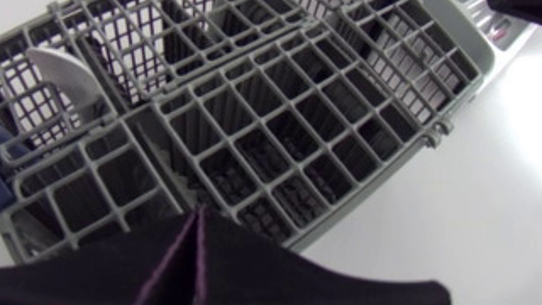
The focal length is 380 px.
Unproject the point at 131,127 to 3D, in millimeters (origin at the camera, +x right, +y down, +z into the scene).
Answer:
(-48, -8, 127)

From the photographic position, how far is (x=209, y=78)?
137 millimetres

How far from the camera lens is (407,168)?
0.29m

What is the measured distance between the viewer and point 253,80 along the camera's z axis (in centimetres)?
14.5

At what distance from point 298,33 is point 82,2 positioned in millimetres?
100

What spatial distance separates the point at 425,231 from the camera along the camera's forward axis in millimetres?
267

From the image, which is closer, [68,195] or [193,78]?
[68,195]

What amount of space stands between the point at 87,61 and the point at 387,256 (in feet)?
0.72

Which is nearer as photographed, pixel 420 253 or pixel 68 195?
pixel 68 195

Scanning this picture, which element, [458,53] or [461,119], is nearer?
[458,53]

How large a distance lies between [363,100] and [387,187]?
14.2 centimetres

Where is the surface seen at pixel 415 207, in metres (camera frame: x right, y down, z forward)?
(0.110, 0.042, 0.274)

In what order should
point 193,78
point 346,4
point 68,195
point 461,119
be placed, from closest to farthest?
point 68,195 → point 193,78 → point 346,4 → point 461,119

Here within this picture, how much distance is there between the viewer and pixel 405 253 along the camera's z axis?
0.26 metres

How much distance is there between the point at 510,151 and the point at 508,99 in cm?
7.0

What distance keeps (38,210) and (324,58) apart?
12.6 cm

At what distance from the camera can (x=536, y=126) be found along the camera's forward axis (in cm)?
34.6

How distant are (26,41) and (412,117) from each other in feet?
0.56

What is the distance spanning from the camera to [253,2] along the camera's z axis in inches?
6.75

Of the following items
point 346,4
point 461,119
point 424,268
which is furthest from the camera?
point 461,119

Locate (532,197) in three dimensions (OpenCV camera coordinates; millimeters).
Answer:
(250, 48, 302)

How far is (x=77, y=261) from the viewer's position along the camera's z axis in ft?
0.19

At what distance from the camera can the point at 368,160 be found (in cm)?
14.5
